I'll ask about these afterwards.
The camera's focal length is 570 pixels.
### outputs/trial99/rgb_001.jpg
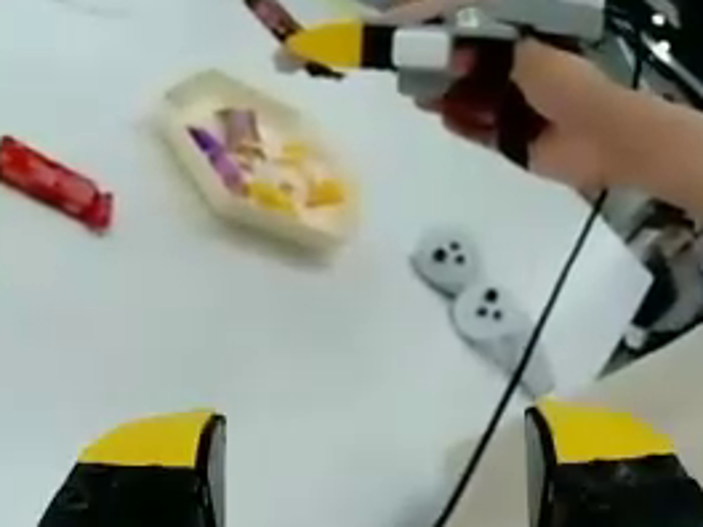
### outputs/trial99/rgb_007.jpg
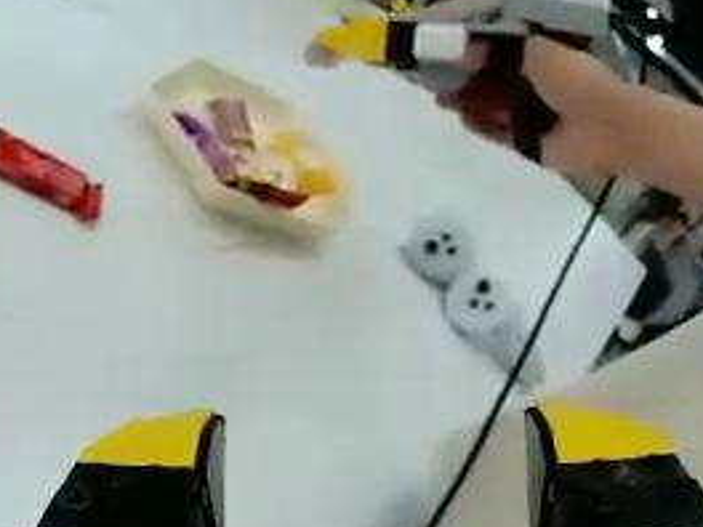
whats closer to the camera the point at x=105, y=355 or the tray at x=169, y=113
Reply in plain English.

For the point at x=105, y=355 versus the tray at x=169, y=113, closer to the camera is the point at x=105, y=355.

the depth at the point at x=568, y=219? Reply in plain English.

The distance between the lens and the point at x=568, y=219 is 125.8 centimetres.

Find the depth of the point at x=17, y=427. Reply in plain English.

The depth at the point at x=17, y=427 is 21.4 centimetres.

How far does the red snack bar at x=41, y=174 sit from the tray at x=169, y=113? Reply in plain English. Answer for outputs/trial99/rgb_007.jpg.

The segment joining the tray at x=169, y=113 and the red snack bar at x=41, y=174 has a length of 14.0 centimetres.

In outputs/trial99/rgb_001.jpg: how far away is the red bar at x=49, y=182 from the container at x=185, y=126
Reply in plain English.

Measured point to point, the container at x=185, y=126 and the red bar at x=49, y=182 are 14.3 centimetres apart.

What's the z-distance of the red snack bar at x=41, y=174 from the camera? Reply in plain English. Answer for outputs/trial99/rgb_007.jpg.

Measured from the camera, the red snack bar at x=41, y=174 is 30.2 centimetres away.

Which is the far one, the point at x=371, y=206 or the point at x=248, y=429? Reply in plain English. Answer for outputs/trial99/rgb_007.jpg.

Between the point at x=371, y=206 and the point at x=248, y=429, the one lying at greater depth is the point at x=371, y=206.

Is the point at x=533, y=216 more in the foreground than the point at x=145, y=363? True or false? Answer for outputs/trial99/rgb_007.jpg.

False

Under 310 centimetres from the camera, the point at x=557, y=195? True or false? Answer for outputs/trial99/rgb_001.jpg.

True

